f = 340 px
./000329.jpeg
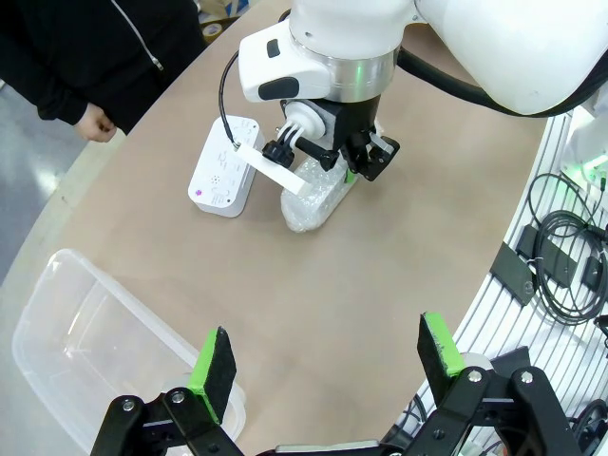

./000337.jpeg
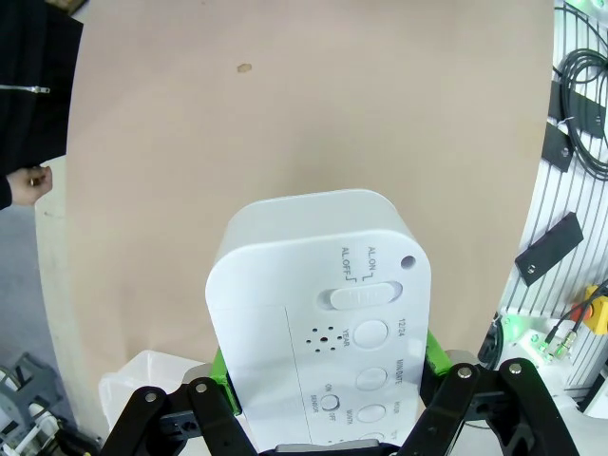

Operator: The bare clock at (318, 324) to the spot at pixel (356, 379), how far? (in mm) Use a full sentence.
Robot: The segment joining the bare clock at (318, 324) and the spot at pixel (356, 379) has a length of 28 millimeters.
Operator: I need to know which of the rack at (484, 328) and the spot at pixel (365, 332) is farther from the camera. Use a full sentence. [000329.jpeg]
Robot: Comparing the rack at (484, 328) with the spot at pixel (365, 332), the object at greater depth is the rack at (484, 328).
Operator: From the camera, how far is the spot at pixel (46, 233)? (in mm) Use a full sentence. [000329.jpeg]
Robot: The distance between the lens and the spot at pixel (46, 233) is 1470 millimeters.
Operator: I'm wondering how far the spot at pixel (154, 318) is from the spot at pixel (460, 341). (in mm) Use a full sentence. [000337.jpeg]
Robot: The distance from the spot at pixel (460, 341) to the spot at pixel (154, 318) is 416 millimeters.
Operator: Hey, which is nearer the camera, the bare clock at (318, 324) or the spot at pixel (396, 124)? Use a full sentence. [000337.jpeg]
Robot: Of the bare clock at (318, 324) and the spot at pixel (396, 124), the shallower in depth is the bare clock at (318, 324).
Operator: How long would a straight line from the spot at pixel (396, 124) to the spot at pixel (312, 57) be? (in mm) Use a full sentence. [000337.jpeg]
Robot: The spot at pixel (396, 124) and the spot at pixel (312, 57) are 115 millimeters apart.
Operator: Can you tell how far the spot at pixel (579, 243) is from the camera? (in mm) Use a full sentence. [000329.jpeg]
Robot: Along the camera's viewing axis, the spot at pixel (579, 243) is 565 millimeters out.
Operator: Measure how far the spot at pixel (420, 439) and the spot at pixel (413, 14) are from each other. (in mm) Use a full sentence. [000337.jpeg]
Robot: The actual distance between the spot at pixel (420, 439) and the spot at pixel (413, 14) is close to 382 millimeters.
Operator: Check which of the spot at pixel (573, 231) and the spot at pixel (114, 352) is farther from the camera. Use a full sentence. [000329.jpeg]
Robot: For the spot at pixel (573, 231) versus the spot at pixel (114, 352), the deeper object is the spot at pixel (573, 231).
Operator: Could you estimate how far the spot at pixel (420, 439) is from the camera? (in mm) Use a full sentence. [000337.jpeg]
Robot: Along the camera's viewing axis, the spot at pixel (420, 439) is 71 millimeters out.
